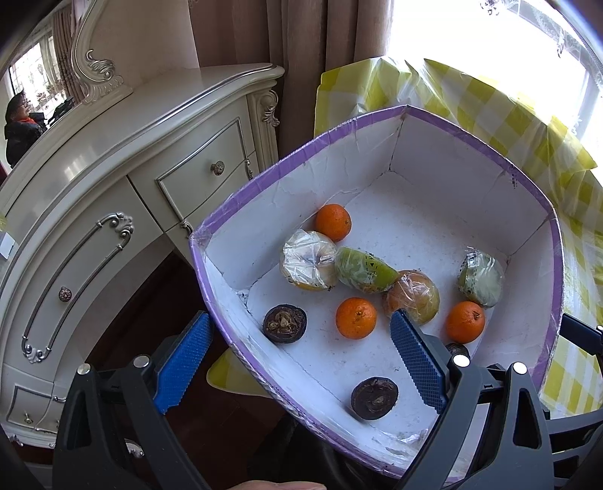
In the image, is the yellow-and-white checked cloth at (434, 94) down or up with respect to the dark fruit at (375, 395)? up
To reach the dark fruit at (375, 395), which is stationary, would the yellow-and-white checked cloth at (434, 94) move closer to the camera or farther from the camera? closer
Ignoring left and right, is the larger green fruit at (358, 269) up or down from the dark fruit at (375, 395) in the picture? up
